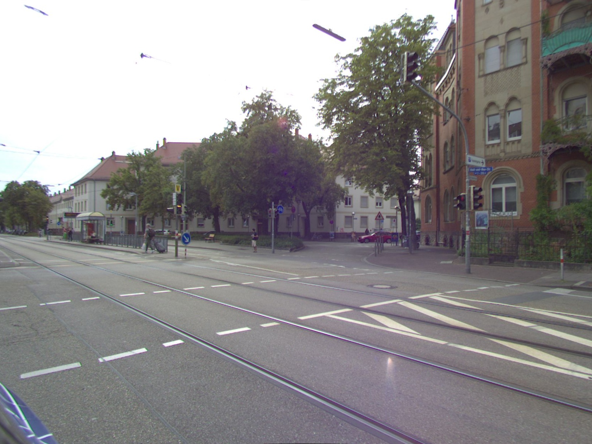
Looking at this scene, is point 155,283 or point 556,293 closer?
point 556,293

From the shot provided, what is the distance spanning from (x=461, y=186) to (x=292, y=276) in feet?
48.6

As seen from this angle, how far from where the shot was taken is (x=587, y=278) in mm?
10981

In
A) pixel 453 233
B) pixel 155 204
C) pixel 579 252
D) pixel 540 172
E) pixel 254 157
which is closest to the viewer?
pixel 579 252

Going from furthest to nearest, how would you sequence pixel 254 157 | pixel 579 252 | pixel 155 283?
pixel 254 157, pixel 579 252, pixel 155 283

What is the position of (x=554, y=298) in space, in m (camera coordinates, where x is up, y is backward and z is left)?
(-1.67, -8.15, -5.84)

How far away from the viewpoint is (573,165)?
17541 millimetres

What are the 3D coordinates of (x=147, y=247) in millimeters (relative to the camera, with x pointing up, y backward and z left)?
(-1512, -22527, 8908)

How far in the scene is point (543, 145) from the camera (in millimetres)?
16733

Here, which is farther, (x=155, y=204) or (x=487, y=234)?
(x=155, y=204)

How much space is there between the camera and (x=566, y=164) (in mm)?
17669

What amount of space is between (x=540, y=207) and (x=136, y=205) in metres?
59.2

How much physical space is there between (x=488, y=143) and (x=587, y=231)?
7403 mm

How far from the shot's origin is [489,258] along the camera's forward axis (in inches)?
580

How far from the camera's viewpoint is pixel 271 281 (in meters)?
10.6

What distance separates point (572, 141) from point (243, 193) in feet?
73.2

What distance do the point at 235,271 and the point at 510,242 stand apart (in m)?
13.4

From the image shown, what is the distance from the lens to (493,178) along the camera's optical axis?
2028 centimetres

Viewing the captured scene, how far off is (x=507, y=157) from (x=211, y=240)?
113 ft

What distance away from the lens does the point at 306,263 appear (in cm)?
1750

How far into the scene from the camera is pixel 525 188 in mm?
18836

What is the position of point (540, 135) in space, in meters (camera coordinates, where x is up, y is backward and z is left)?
(4.27, -18.36, -12.40)

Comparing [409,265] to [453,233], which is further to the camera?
[453,233]
